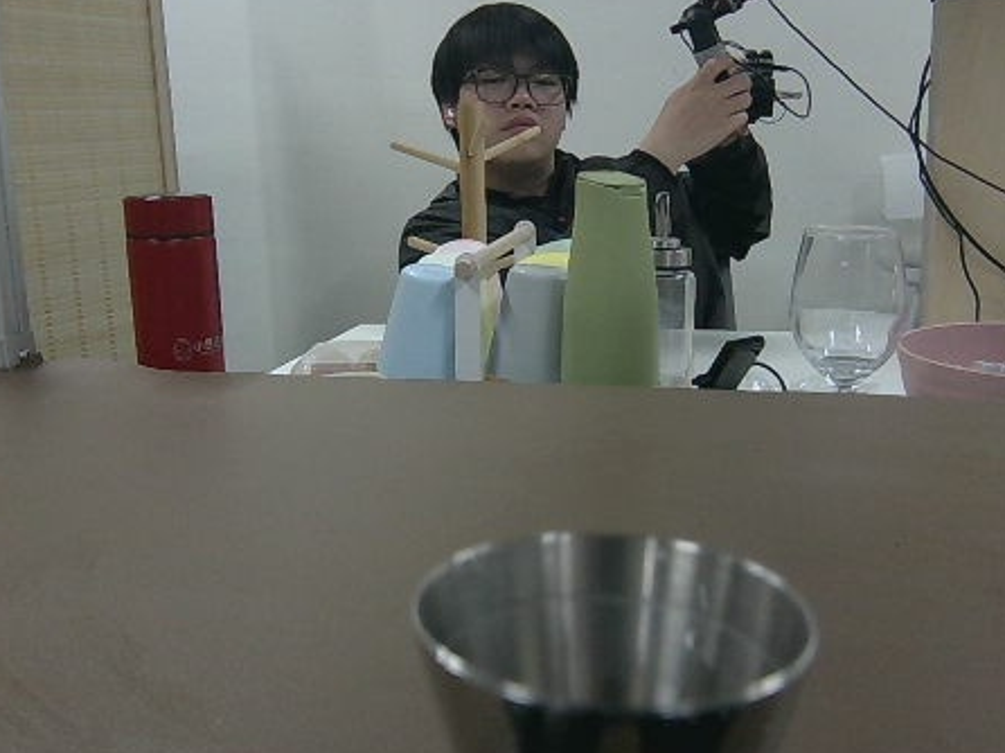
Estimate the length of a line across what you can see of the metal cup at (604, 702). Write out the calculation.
True size ≈ 4.5 cm
Edge pixels: (438, 702), (794, 702)
Size in pixels = 794 - 438 = 356 px
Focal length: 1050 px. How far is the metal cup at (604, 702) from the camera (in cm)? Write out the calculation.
Distance = focal length * true size / size in pixels = 1050 * 4.5 / 356 = 13.3 cm
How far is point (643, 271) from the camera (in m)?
0.724
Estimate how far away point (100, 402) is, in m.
0.663
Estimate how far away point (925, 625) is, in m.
0.360
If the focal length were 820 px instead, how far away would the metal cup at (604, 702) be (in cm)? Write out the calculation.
Distance = focal length * true size / size in pixels = 820 * 4.5 / 356 = 10.4 cm
